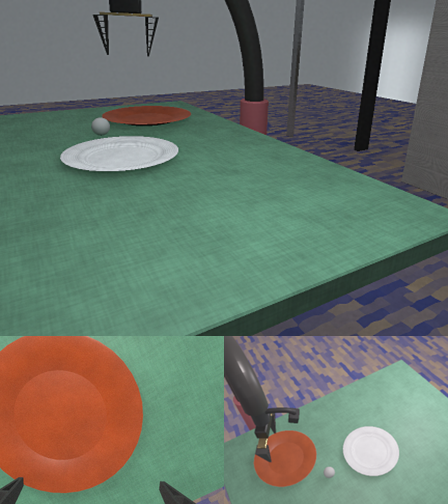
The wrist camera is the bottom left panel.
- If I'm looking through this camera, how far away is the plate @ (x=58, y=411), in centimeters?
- 29.8 centimeters
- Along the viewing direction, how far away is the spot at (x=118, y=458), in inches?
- 12.5 inches
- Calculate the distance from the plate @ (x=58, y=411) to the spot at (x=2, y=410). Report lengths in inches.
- 3.0 inches
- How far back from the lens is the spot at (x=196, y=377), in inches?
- 12.2 inches
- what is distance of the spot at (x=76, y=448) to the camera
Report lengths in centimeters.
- 31.6 centimeters
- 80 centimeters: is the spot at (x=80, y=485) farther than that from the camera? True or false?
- false
